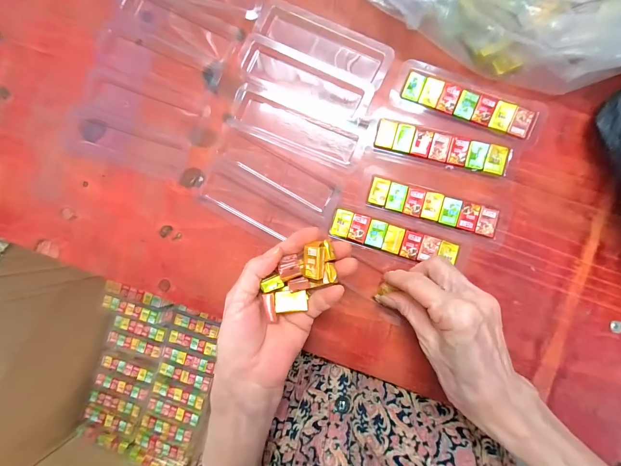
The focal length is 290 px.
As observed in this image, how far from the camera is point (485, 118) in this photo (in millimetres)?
271

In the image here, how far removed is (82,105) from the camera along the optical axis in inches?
12.49

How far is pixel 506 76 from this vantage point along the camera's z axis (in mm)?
272

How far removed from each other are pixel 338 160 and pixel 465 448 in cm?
29.4

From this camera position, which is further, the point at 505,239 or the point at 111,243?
the point at 111,243

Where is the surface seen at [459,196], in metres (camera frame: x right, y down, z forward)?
(0.141, -0.034, 0.277)

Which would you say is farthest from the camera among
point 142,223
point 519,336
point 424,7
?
point 142,223

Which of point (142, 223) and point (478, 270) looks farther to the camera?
point (142, 223)

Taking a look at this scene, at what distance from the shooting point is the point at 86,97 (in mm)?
315

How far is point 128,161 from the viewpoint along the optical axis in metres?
0.319

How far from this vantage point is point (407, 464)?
0.260m

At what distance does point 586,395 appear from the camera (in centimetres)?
26.7

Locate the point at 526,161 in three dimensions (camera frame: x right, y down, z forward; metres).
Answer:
(0.200, -0.066, 0.271)

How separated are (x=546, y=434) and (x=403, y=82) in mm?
305

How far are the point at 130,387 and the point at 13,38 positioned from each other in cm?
66.4

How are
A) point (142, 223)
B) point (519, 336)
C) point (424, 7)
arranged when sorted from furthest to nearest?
1. point (142, 223)
2. point (519, 336)
3. point (424, 7)

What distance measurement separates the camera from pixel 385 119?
0.924 ft

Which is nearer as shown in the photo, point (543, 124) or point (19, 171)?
point (543, 124)

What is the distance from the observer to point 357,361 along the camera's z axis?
28.7 cm

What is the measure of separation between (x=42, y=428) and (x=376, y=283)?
0.747 meters

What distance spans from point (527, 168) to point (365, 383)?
26.4 centimetres

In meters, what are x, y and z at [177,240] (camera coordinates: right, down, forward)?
(-0.140, 0.008, 0.308)

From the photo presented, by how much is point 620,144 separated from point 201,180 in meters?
0.371
